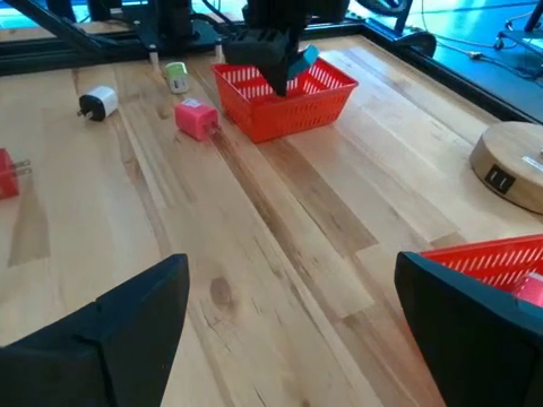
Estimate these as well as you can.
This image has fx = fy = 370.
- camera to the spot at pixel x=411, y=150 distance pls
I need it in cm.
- Roughly 45.8 cm
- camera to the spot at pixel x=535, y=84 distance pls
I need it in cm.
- Roughly 275.0 cm
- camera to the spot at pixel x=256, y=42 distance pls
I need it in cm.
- Roughly 35.1 cm
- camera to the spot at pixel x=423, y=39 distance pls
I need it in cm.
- Roughly 67.1 cm
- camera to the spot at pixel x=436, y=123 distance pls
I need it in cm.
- Roughly 51.2 cm
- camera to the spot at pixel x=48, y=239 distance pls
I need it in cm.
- Roughly 31.0 cm
